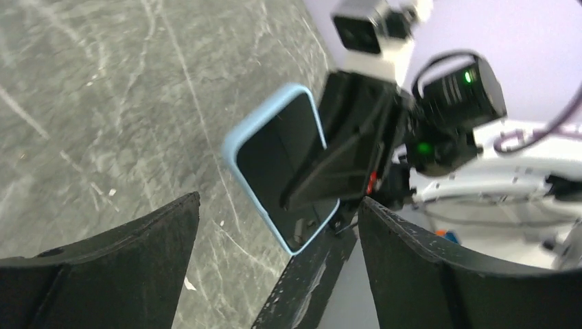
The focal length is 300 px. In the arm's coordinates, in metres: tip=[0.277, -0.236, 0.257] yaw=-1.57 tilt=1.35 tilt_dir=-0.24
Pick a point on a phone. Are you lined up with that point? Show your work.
Phone: at (270, 140)
Where the gripper would land if lowered straight down: (114, 237)
Offset right in the image ≈ 0.014 m
Offset up in the image ≈ 0.046 m
Image right, in the arm's axes = (cos(yaw), sin(yaw)) = (cos(-1.57), sin(-1.57)) = (0.001, -1.000)
Image up, in the arm's axes = (-sin(yaw), cos(yaw)) = (1.000, 0.001)
Move = offset right × image right + offset up × image up = 0.014 × (0.001, -1.000) + 0.046 × (1.000, 0.001) = (0.046, -0.014) m
New position = tip + move = (0.277, -0.236) + (0.046, -0.014) = (0.323, -0.250) m
Distance to move = √(0.046² + (-0.014)²) = 0.048 m
Lined up (within 0.02 m)? 0.048 ≥ 0.02, so no
